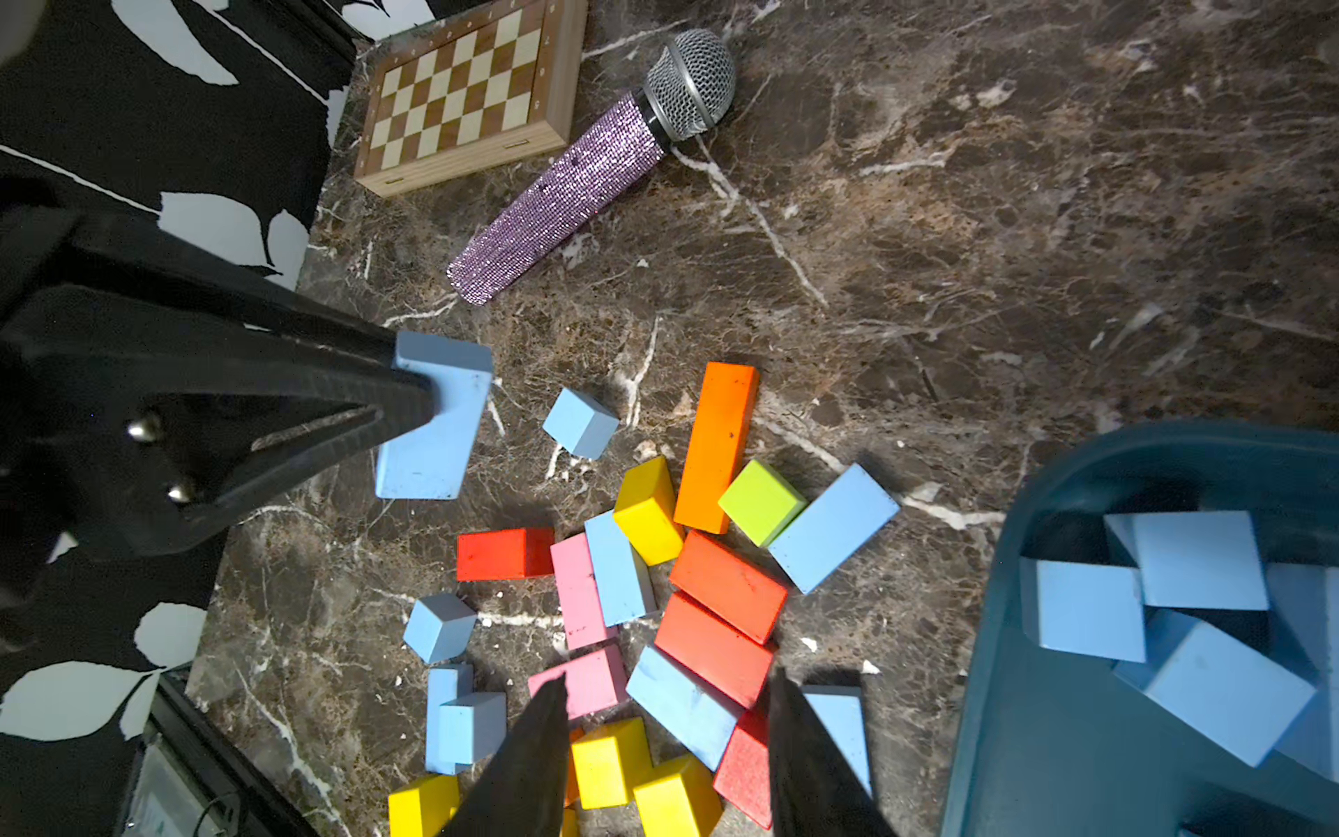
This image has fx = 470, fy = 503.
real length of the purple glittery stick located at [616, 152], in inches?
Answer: ~7.0 inches
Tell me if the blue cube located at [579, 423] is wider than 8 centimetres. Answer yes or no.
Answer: No
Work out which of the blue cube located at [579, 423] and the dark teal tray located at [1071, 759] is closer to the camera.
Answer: The dark teal tray
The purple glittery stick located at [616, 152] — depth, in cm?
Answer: ~30.4 centimetres
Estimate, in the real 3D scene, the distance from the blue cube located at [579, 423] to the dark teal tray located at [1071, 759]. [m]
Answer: ~0.271 metres
